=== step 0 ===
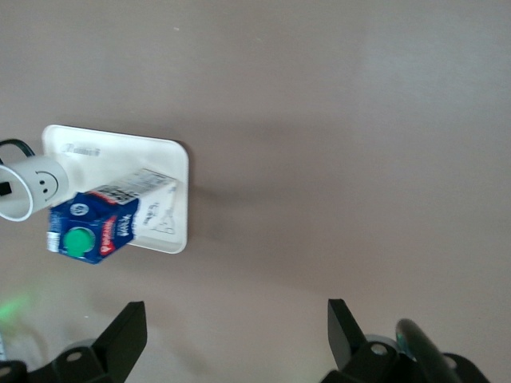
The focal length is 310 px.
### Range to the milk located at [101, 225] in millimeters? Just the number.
396

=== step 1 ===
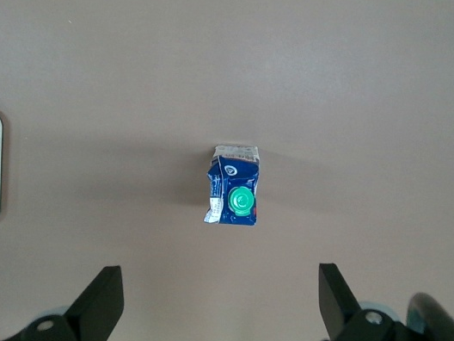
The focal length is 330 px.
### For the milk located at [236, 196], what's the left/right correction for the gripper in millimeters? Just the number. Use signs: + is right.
5

